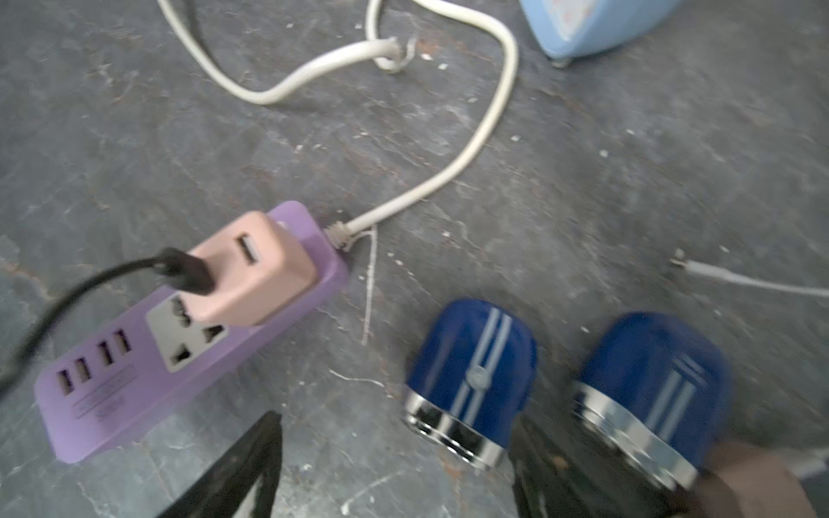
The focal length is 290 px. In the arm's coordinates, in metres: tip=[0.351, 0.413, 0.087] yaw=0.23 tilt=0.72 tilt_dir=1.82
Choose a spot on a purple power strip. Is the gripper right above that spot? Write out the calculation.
Purple power strip: pixel (131, 393)
Spot straight below the gripper: (402, 397)
Error right in the image: about -0.131 m
Error up in the image: about 0.001 m
Image right, in the arm's axes = (cos(yaw), sin(yaw)) = (cos(0.23), sin(0.23)) = (0.974, 0.228)
Image up, in the arm's axes = (-sin(yaw), cos(yaw)) = (-0.228, 0.974)
Move = error right * image right + error up * image up = -0.131 * (0.974, 0.228) + 0.001 * (-0.228, 0.974) = (-0.128, -0.029) m
Goal = tip + move = (0.351, 0.413) + (-0.128, -0.029) = (0.223, 0.384) m
Distance to move = sqrt((-0.128)^2 + (-0.029)^2) = 0.131 m
Lined up (within 0.02 m)? 0.131 >= 0.02, so no
